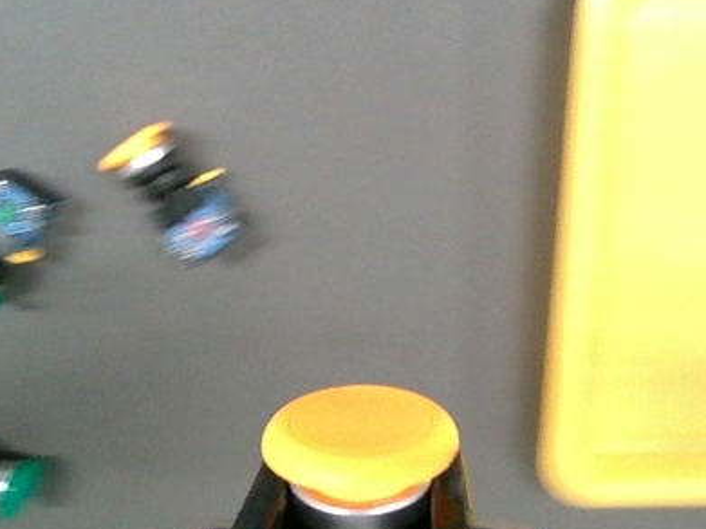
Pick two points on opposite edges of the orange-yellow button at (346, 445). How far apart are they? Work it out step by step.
True size ≈ 3.9 cm
Edges: (262, 445), (457, 445)
Size in pixels = 457 − 262 = 195 px
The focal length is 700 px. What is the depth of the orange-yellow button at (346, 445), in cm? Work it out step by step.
Distance = focal length × true size / size in pixels = 700 × 3.9 / 195 = 14.0 cm
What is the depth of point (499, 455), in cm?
46.0
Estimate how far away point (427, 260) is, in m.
0.42
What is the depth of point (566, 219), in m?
0.39
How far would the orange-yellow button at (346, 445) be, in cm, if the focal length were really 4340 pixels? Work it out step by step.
Distance = focal length × true size / size in pixels = 4340 × 3.9 / 195 = 86.8 cm
